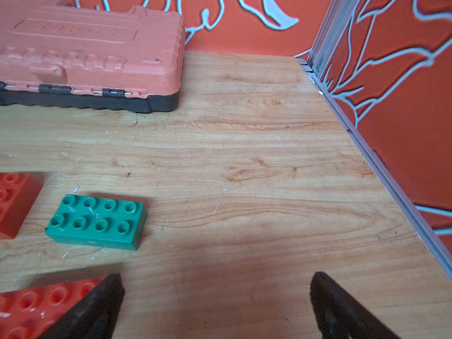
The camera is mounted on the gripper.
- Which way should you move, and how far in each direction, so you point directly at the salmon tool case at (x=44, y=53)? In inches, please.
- Left by 7.3 inches; up by 3.9 inches
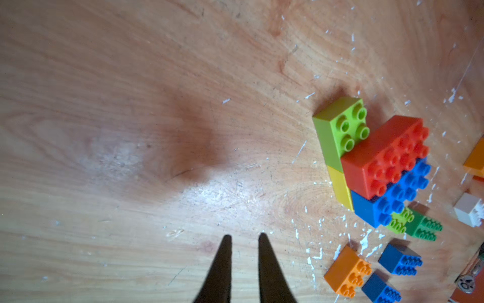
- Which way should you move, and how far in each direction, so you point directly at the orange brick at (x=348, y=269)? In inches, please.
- Right by 4.8 inches; down by 4.7 inches
